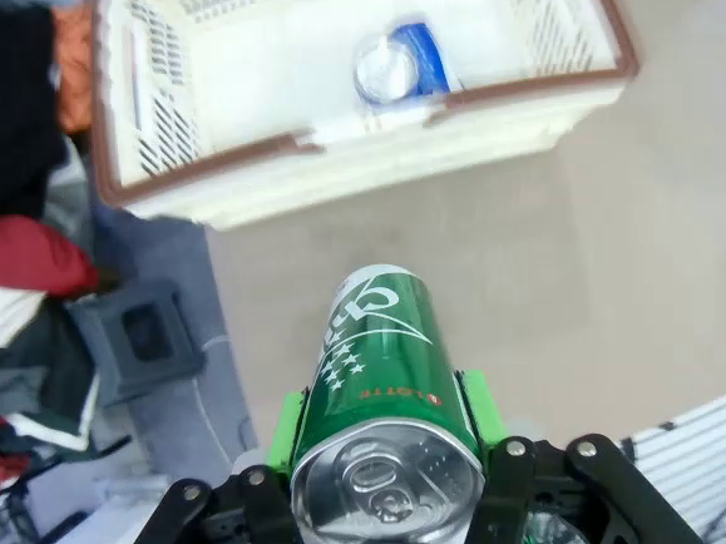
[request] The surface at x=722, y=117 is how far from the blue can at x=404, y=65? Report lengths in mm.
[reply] It's about 442 millimetres.
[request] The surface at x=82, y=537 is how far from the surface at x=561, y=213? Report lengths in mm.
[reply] It's about 1746 millimetres.
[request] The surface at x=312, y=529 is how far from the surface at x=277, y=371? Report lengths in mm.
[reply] It's about 389 millimetres.
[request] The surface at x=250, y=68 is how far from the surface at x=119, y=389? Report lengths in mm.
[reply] It's about 957 millimetres.
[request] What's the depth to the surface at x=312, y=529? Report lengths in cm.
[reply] The surface at x=312, y=529 sits about 11.3 centimetres away.
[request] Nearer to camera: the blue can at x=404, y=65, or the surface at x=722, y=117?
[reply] The blue can at x=404, y=65 is nearer the lens.
